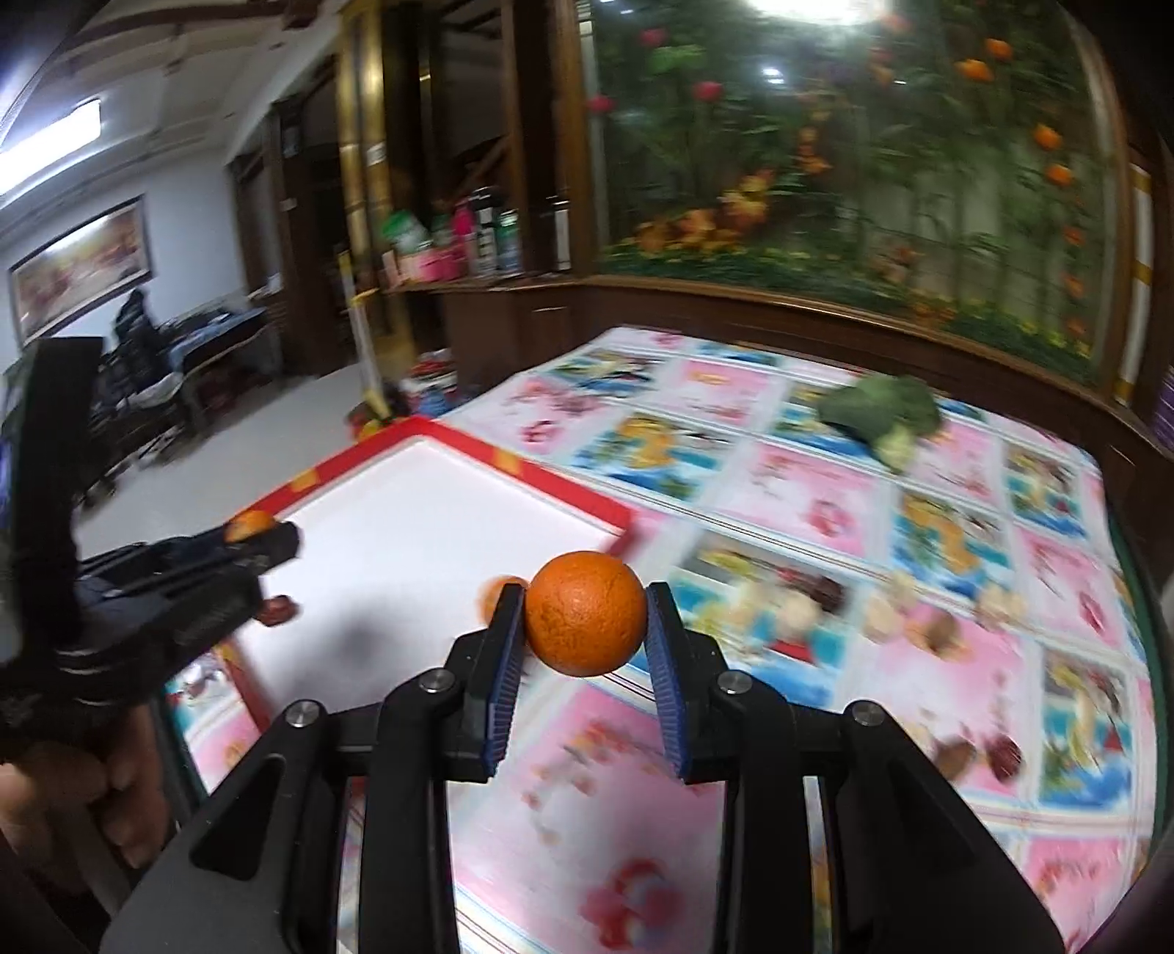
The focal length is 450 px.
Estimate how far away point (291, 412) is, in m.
2.692
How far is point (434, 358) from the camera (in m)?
2.002
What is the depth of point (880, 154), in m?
0.761
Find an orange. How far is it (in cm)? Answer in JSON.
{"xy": [585, 601], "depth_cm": 10.2}
